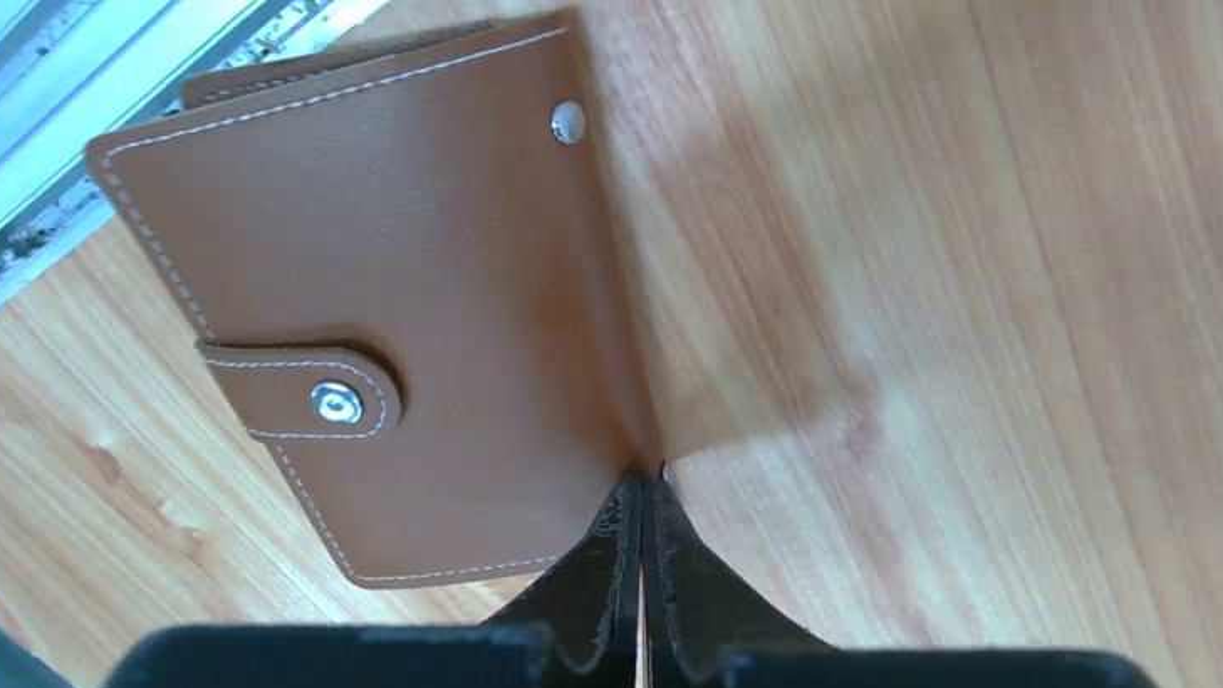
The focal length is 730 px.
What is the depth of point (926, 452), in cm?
15.1
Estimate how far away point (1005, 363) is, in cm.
13.9
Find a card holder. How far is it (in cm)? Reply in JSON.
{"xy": [395, 286], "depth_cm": 12.5}
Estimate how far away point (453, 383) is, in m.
0.135
